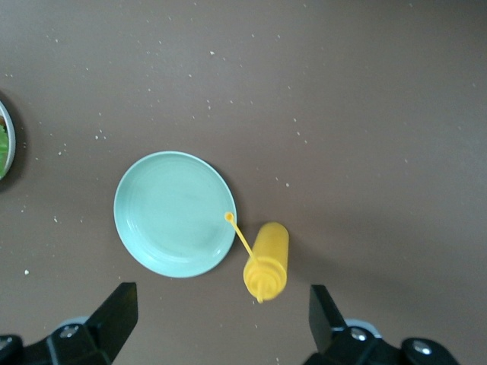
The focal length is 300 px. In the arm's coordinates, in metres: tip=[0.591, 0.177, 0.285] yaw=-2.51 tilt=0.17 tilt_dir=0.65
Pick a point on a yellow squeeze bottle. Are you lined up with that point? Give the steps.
Yellow squeeze bottle: at (266, 268)
Where the gripper would land: (268, 200)
Gap right in the image: about 0.009 m
Gap up in the image: about -0.046 m
Image right, in the arm's axes = (cos(yaw), sin(yaw)) = (cos(-2.51), sin(-2.51)) = (-0.807, -0.590)
Image up, in the arm's axes = (-sin(yaw), cos(yaw)) = (0.590, -0.807)
Move = gap right * image right + gap up * image up = 0.009 * (-0.807, -0.590) + (-0.046) * (0.590, -0.807) = (-0.034, 0.032) m
Target = tip + move = (0.591, 0.177) + (-0.034, 0.032) = (0.557, 0.209) m
Length of the move = sqrt((-0.034)^2 + 0.032^2) = 0.047 m
Lined up (within 0.02 m)? 0.047 >= 0.02, so no
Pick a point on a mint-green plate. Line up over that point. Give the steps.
Mint-green plate: at (173, 201)
Where the gripper would land: (268, 200)
Gap right in the image: about -0.151 m
Gap up in the image: about -0.003 m
Image right, in the arm's axes = (cos(yaw), sin(yaw)) = (cos(-2.51), sin(-2.51)) = (-0.807, -0.590)
Image up, in the arm's axes = (-sin(yaw), cos(yaw)) = (0.590, -0.807)
Move = gap right * image right + gap up * image up = -0.151 * (-0.807, -0.590) + (-0.003) * (0.590, -0.807) = (0.120, 0.092) m
Target = tip + move = (0.591, 0.177) + (0.120, 0.092) = (0.711, 0.269) m
Length of the move = sqrt(0.120^2 + 0.092^2) = 0.151 m
Already lined up (within 0.02 m)? 0.151 >= 0.02, so no
